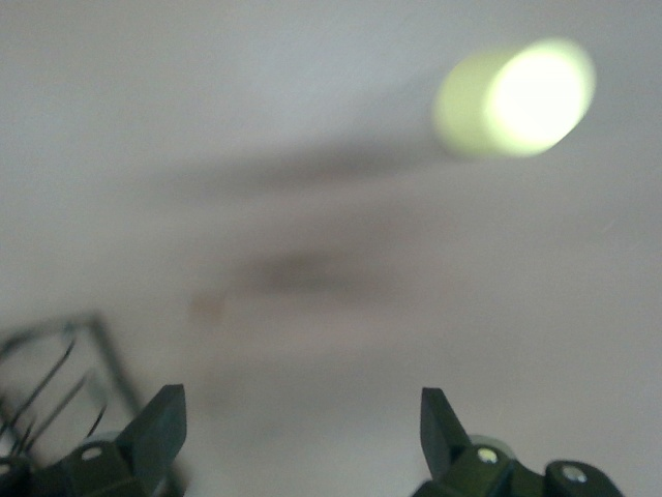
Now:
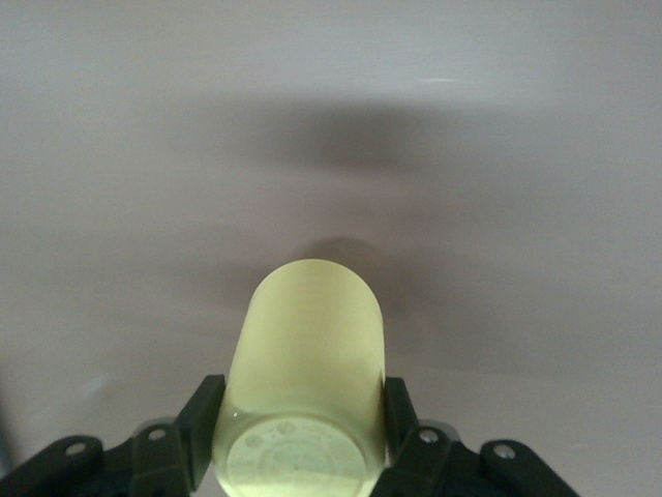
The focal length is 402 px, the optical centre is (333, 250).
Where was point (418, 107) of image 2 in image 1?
out of view
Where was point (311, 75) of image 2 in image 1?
out of view
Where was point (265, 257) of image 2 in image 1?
[318, 131]
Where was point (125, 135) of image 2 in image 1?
[183, 58]
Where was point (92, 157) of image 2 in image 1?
[159, 86]
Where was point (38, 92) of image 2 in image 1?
[105, 41]
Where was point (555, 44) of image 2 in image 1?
out of view
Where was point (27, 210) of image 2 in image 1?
[110, 151]
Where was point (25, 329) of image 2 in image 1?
[125, 266]
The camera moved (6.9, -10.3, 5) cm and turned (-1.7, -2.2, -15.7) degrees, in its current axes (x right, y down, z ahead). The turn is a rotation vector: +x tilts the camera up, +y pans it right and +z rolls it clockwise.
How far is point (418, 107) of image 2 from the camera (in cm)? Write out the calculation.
In image 1: out of view, so can't triangulate
Estimated depth ≈ 21.5 cm
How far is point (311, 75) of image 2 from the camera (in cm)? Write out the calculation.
In image 1: out of view, so can't triangulate
Estimated depth ≈ 21.6 cm
